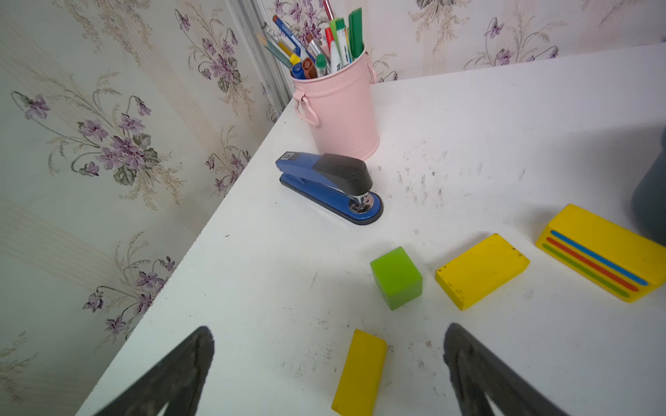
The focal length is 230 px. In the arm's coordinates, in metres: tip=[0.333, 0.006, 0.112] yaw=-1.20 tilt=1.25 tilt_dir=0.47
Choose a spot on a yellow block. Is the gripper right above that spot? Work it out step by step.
Yellow block: pixel (360, 371)
Going straight down, the gripper lands at: (367, 378)
Gap right in the picture ≈ -0.005 m
Gap up in the picture ≈ 0.004 m
Picture right, in the arm's axes = (cos(yaw), sin(yaw)) = (cos(-1.20), sin(-1.20)) = (0.362, -0.932)
Picture up, in the arm's axes = (-sin(yaw), cos(yaw)) = (0.932, 0.362)
Move = gap right * picture right + gap up * picture up = -0.005 * (0.362, -0.932) + 0.004 * (0.932, 0.362) = (0.002, 0.006) m
New position = tip + move = (0.333, 0.006) + (0.002, 0.006) = (0.335, 0.012) m
Length of the move = sqrt(0.002^2 + 0.006^2) = 0.006 m
Lined up (within 0.02 m)? 0.006 < 0.02, so yes
